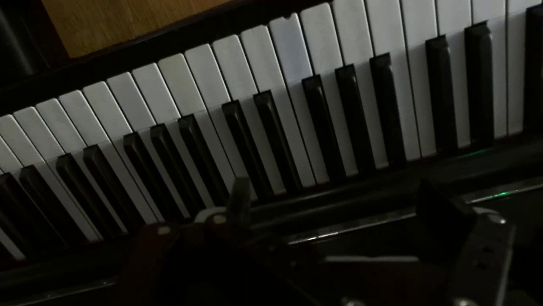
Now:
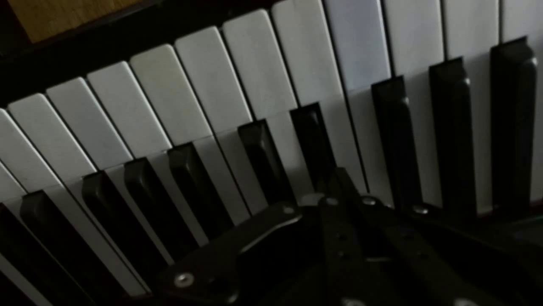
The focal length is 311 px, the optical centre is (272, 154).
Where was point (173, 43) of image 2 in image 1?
[183, 53]
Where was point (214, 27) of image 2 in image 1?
[207, 44]
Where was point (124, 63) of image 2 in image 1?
[154, 63]
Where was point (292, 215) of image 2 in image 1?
on the gripper
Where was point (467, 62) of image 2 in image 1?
[356, 67]
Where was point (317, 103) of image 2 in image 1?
[269, 90]
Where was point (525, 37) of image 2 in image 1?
[388, 53]
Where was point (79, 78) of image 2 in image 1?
[127, 72]
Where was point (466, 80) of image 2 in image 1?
[353, 77]
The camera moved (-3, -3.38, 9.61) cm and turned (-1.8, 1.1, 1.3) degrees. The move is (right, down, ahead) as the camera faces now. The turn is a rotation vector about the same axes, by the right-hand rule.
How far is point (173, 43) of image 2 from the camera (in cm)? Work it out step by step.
In image 1: (183, 53)
Lens distortion: small
Without the rotation = (183, 53) rotated by (1.8, -1.1, -1.3) degrees = (173, 44)
Disparity in y = 44 - 43 = 1 px, too small to triangulate
Depth ≈ 14.1 cm
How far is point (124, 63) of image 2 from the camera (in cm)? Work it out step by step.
In image 1: (154, 63)
Lens distortion: small
Without the rotation = (154, 63) rotated by (1.8, -1.1, -1.3) degrees = (144, 54)
Disparity in x = 144 - 124 = 20 px
Pixels from centre = 144 - 272 = -128 px
Depth = (focal length * move right - pixels from centre * move ahead) / disparity = (311 * (-3) - (-128) * 9.61) / 20 = (-933 - (-1230.08)) / 20 = 297.08 / 20 = 14.9 cm
